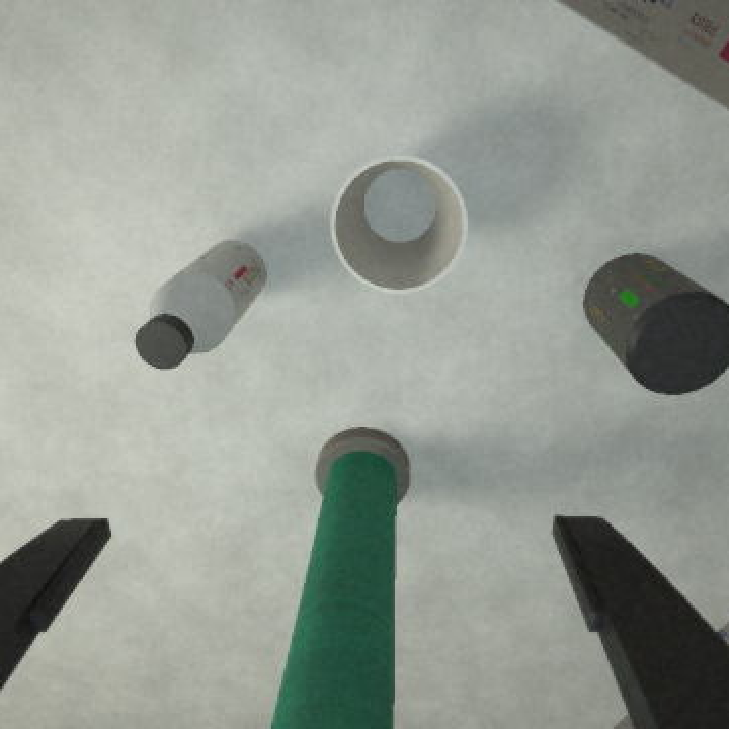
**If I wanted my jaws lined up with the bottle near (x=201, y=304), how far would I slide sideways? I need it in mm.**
Estimate: 108 mm to the left.

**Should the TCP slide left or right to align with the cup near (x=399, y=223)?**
For the cup near (x=399, y=223), it's right.

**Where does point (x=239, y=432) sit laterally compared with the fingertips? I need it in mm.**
Looks like 133 mm to the left.

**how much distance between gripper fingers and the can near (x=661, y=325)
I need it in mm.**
Estimated at 324 mm.

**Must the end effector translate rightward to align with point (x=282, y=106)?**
no

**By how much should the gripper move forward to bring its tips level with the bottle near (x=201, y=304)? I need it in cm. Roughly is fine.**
25 cm in the pointing direction.

